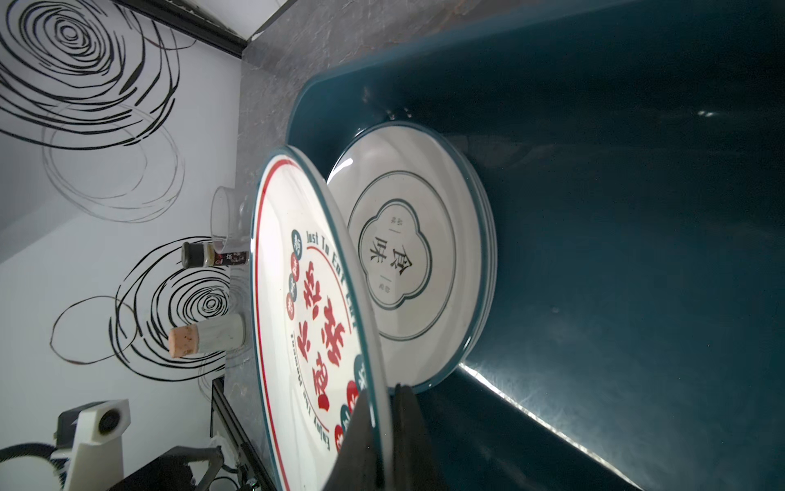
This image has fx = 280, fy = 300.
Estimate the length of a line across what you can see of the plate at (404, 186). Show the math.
Physical size ≈ 16.8 cm
Edge pixels: (387, 123), (458, 362)
Size in pixels = √((458 − 387)² + (362 − 123)²) = 249 px
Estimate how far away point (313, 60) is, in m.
0.376
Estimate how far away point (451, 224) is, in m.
0.181
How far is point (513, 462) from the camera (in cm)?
18.0
